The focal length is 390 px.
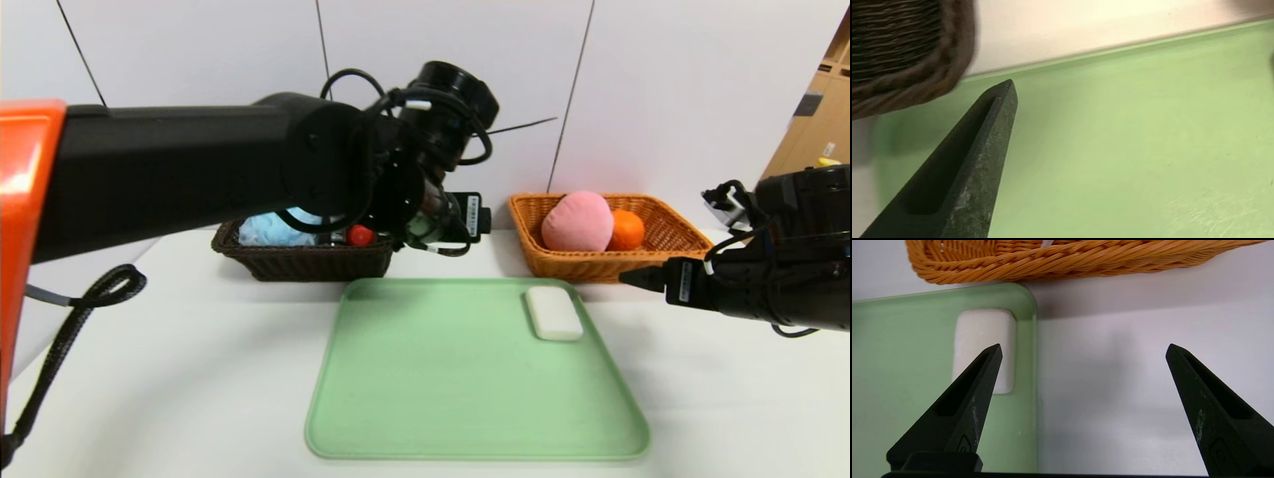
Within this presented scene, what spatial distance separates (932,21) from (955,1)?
0.325ft

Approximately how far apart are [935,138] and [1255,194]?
0.763 feet

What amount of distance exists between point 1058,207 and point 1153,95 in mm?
105

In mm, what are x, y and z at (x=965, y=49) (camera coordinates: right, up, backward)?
(-46, 34, -194)

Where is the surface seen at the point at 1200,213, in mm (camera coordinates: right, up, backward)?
(99, -68, -270)

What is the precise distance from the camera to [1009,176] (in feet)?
0.92

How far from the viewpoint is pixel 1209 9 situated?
0.29 m

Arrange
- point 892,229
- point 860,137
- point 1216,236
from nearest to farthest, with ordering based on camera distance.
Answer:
point 892,229 → point 1216,236 → point 860,137

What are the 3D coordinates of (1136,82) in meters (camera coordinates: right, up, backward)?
(0.055, 0.027, -0.284)

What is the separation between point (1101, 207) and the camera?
274 millimetres

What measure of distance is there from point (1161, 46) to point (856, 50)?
0.698 feet

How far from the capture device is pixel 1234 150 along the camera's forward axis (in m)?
0.28

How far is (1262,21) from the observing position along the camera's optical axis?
27.5cm

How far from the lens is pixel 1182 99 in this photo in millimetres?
281

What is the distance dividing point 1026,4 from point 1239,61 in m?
0.17

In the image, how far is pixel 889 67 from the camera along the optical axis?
0.28m

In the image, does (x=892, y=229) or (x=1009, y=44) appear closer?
(x=892, y=229)

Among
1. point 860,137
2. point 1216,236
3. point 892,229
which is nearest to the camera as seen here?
point 892,229

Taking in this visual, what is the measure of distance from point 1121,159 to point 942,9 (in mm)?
153

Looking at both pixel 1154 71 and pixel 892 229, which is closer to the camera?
pixel 892 229

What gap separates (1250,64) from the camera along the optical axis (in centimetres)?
28.2

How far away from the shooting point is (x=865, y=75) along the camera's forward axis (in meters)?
0.28

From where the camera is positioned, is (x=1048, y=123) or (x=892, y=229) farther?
(x=1048, y=123)
